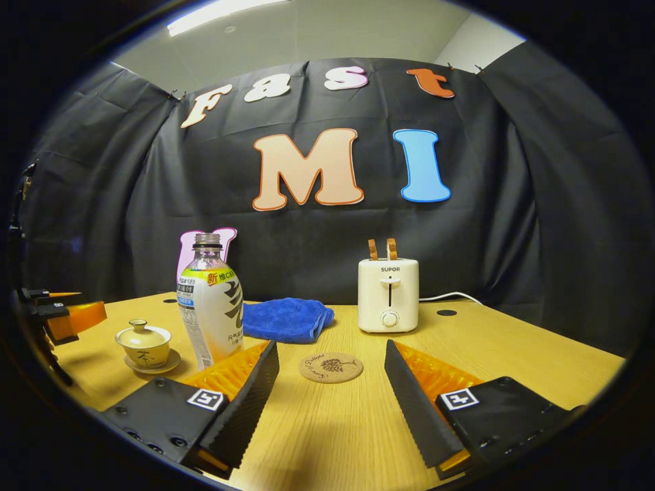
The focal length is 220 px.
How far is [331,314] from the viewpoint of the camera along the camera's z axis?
508 mm

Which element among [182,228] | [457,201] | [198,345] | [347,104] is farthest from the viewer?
[182,228]

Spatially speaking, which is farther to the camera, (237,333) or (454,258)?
(454,258)

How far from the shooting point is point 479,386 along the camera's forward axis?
5.7 centimetres

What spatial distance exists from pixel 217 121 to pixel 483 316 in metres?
1.340

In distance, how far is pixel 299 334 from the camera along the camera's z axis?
0.397 metres

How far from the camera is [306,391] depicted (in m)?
0.222

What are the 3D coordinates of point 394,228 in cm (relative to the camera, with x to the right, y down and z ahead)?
(21.7, -6.2, 68.4)

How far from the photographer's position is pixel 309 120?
2.320ft

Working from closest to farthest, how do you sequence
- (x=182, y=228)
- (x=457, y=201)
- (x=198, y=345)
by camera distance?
(x=198, y=345), (x=457, y=201), (x=182, y=228)

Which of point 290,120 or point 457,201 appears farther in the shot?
point 290,120

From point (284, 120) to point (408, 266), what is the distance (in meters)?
0.755

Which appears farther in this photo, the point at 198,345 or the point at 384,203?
the point at 384,203

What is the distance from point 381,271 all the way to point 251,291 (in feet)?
1.840

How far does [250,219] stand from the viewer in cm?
76.7

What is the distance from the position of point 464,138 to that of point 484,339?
766 millimetres

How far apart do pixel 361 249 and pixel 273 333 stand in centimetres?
41.2

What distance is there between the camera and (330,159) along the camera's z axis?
0.685 m

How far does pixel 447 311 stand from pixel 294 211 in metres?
0.600

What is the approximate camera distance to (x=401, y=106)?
0.657 m

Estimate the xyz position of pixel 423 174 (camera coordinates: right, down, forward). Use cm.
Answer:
(31.6, -26.9, 64.7)

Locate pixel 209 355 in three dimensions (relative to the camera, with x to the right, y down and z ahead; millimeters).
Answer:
(-116, 119, 165)

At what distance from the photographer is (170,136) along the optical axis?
0.854 m
